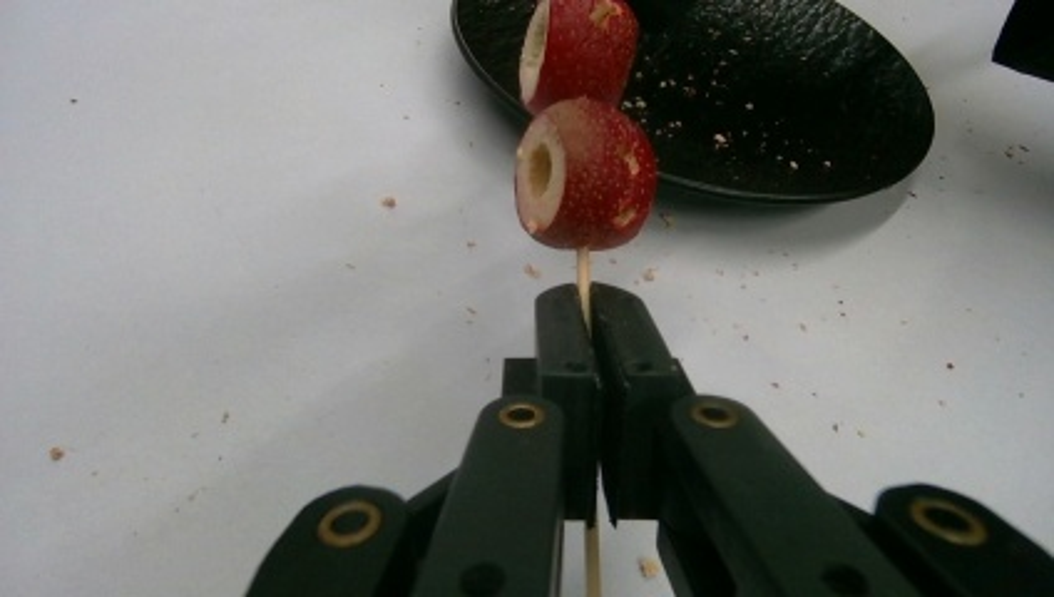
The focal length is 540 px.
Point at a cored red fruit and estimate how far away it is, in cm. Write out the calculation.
Location: (587, 180)
Endpoints: (585, 98), (585, 247)
Apparent size = 247 − 98 = 149 px
Physical size ≈ 2.4 cm
Depth = focal length × physical size ÷ apparent size = 540 × 2.4 ÷ 149 = 8.7 cm
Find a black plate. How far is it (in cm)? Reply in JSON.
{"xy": [776, 103], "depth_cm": 23.6}
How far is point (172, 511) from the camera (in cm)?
11.7
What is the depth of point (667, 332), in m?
0.16
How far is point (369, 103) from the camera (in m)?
0.21
